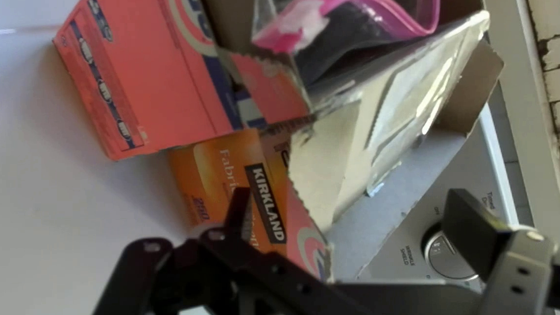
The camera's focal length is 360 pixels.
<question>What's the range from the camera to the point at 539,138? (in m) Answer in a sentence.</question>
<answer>I'd say 0.559 m.</answer>
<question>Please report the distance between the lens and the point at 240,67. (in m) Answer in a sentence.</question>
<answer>It's 0.141 m away.</answer>
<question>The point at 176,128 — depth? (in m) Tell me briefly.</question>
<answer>0.200 m, roughly.</answer>
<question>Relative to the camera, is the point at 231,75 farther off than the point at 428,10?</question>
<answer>No</answer>
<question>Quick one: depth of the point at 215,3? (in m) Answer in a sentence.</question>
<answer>It's roughly 0.138 m from the lens.</answer>
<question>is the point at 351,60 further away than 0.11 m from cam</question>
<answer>Yes</answer>
